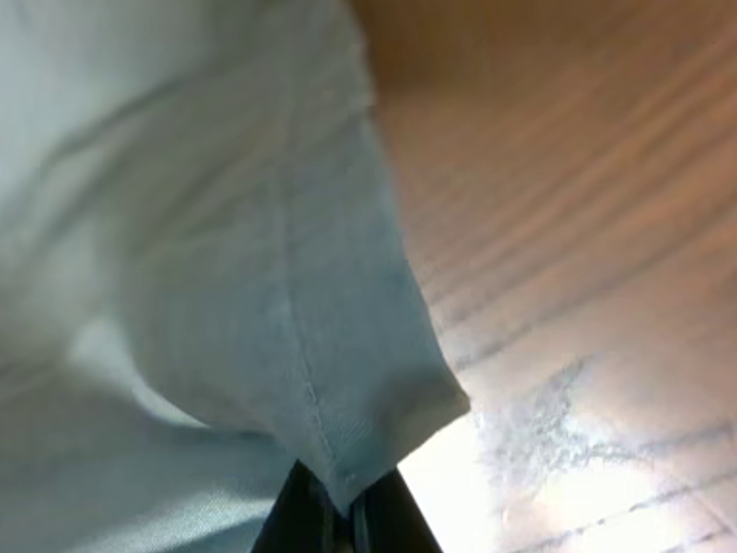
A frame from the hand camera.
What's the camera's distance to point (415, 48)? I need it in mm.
It's about 168 millimetres away.

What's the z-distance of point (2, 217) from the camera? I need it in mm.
Approximately 187 millimetres.

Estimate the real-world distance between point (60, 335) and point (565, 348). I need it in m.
Close to 0.159 metres.

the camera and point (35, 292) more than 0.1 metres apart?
Yes.

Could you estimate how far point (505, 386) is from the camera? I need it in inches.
Point (505, 386) sits about 7.6 inches away.

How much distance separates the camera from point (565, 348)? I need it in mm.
I'd say 190 millimetres.

